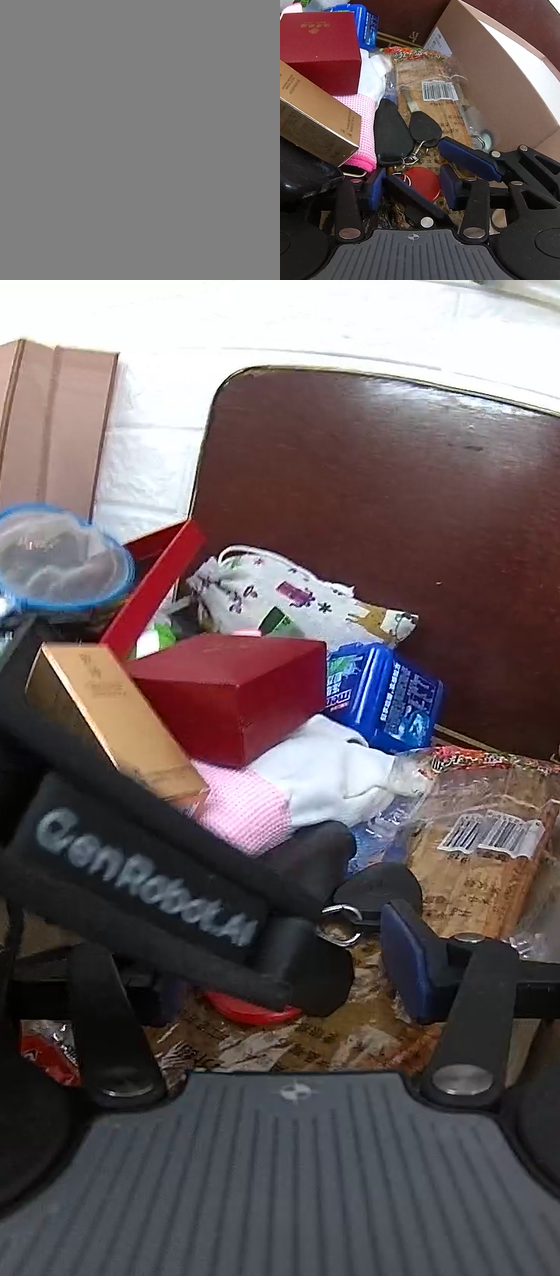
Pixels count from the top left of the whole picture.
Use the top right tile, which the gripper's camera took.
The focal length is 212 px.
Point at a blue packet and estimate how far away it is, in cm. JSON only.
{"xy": [369, 24], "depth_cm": 23.2}
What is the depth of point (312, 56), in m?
0.119
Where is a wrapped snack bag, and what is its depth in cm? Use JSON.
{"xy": [432, 87], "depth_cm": 21.3}
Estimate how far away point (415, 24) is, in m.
0.321
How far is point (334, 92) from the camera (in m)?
0.139
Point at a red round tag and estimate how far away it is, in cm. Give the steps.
Location: (423, 183)
Opposite edges: (409, 168), (439, 193)
Apparent size = √((439 − 409)² + (193 − 168)²) = 39 px
Physical size ≈ 2.9 cm
Distance from the camera = focal length × physical size / apparent size = 212 × 2.9 / 39 = 15.8 cm
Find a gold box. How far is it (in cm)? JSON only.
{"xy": [296, 104], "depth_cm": 9.5}
